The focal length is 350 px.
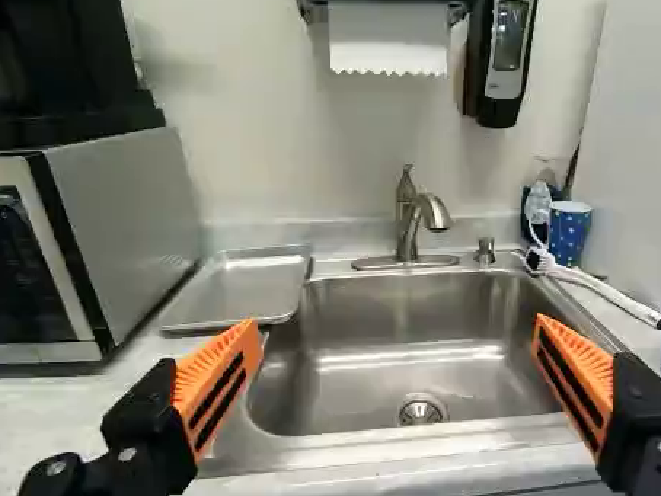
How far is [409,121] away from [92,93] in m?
0.58

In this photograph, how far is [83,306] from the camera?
0.53 m

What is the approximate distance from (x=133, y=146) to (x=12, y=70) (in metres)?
0.17

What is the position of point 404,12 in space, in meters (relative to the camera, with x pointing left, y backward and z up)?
(-0.121, -0.555, 0.389)

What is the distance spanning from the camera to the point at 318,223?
0.89m

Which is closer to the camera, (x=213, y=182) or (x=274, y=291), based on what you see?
(x=274, y=291)

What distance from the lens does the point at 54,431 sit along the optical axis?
49.1cm

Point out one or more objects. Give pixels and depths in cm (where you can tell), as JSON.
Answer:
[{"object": "steel sink", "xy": [409, 332], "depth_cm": 81.1}, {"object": "faucet", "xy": [418, 214]}, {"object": "shallow metal tray", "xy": [242, 288], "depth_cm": 77.1}, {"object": "white-handled brush", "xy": [612, 297], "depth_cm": 57.9}]

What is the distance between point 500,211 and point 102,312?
0.84 m

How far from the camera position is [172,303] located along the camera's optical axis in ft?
2.47

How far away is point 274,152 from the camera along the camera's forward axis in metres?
0.84

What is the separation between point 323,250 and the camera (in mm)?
908

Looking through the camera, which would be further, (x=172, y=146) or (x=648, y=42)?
(x=172, y=146)

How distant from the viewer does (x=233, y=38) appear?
0.75 metres

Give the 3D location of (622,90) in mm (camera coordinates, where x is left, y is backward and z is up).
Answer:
(-564, -580, 308)

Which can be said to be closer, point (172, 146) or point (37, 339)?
point (37, 339)

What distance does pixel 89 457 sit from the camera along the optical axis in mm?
446

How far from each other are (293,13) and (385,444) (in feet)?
2.59
